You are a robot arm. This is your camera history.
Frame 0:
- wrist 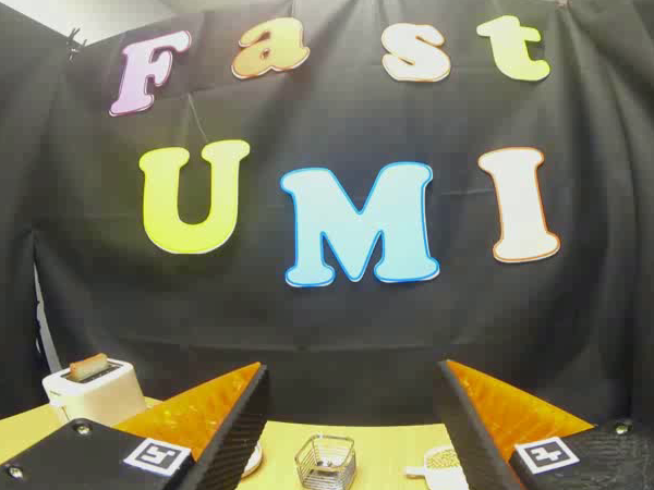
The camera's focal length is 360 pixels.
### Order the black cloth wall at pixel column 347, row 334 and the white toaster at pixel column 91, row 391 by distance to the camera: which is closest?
white toaster

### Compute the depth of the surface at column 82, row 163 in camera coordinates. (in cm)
93.2

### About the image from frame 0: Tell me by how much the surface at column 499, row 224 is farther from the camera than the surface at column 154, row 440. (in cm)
63.8

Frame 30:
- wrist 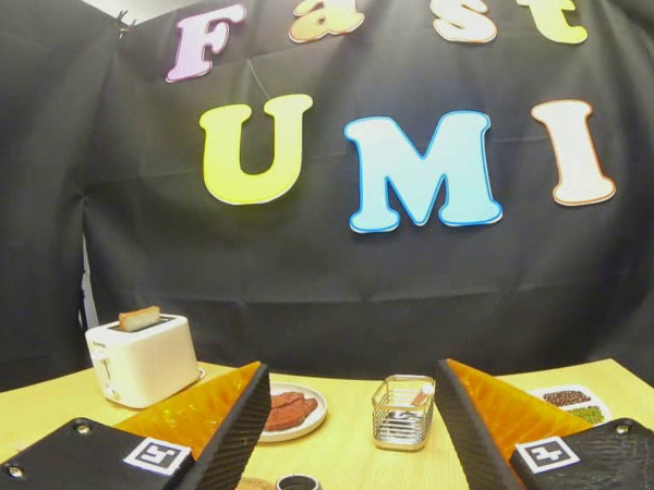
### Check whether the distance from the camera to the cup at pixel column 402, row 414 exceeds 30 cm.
yes

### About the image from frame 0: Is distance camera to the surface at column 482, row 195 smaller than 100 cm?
yes

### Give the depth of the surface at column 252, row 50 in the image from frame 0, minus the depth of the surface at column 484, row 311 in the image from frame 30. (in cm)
16.9

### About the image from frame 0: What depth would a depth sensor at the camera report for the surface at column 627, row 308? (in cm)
58.9

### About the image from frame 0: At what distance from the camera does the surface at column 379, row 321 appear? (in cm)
74.6

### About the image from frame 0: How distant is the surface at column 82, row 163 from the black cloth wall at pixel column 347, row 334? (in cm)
99.9

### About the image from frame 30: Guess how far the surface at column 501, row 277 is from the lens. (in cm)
68.6

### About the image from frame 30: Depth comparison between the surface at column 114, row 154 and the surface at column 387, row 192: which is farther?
surface at column 114, row 154

